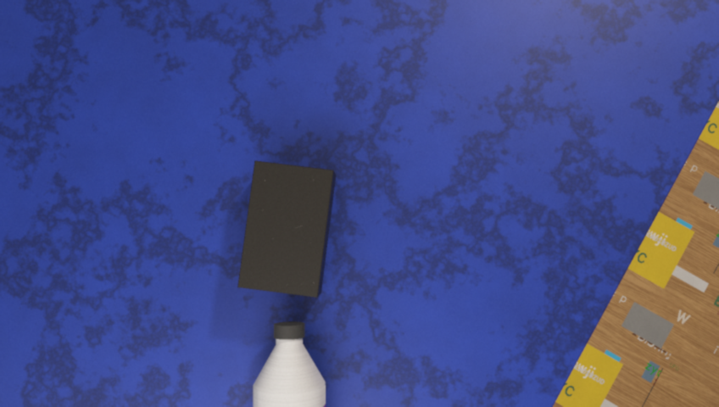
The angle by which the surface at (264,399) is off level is 33 deg.
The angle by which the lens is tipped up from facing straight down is 4 deg.
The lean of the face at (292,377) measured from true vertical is 58 deg.
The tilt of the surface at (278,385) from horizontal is 32 deg.
